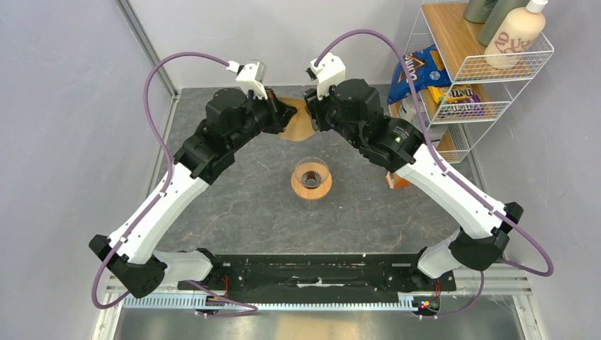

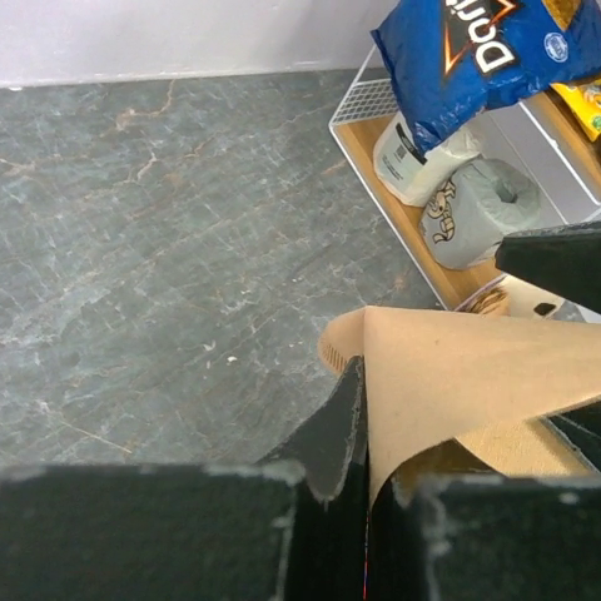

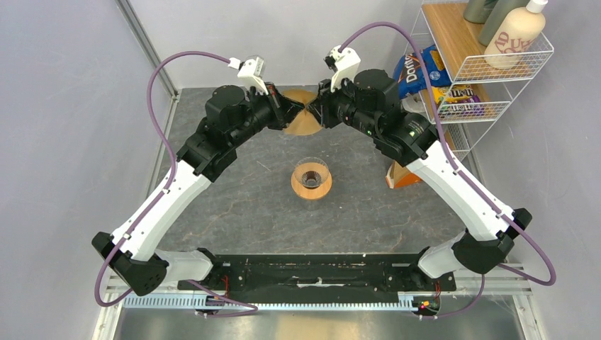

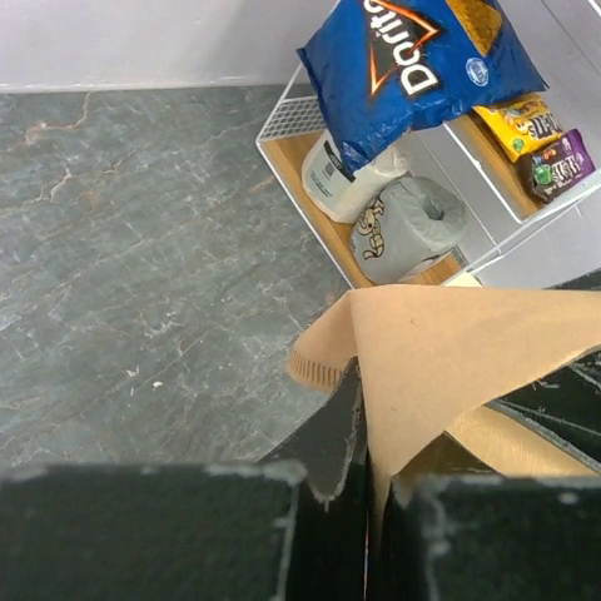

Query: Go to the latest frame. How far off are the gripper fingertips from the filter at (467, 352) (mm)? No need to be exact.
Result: 40 mm.
